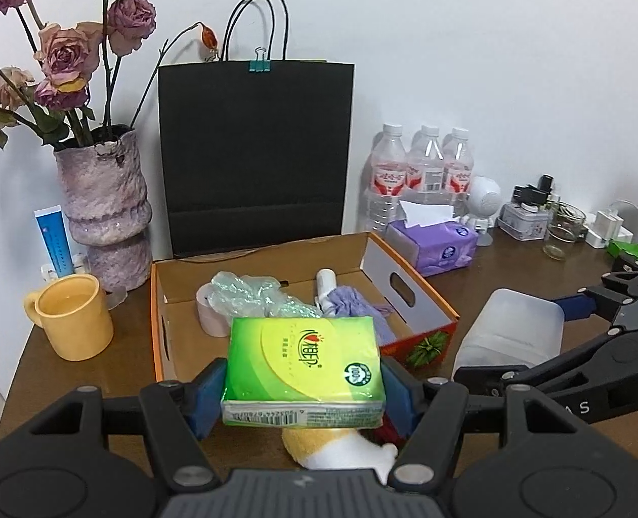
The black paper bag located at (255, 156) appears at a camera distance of 48.8 centimetres.
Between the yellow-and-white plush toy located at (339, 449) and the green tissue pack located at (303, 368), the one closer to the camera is the green tissue pack.
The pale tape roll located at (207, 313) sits 44.7 centimetres from the camera.
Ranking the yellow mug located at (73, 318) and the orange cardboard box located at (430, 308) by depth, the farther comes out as the orange cardboard box.
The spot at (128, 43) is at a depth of 32.9 centimetres.
